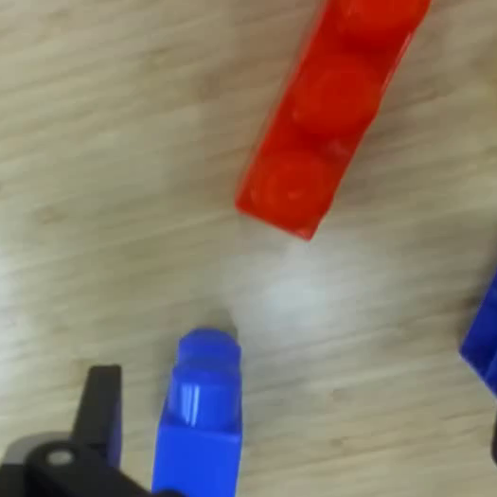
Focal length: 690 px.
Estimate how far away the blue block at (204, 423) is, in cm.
24.1
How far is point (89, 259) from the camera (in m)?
0.300
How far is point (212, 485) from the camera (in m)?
0.244
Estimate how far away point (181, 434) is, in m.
0.240
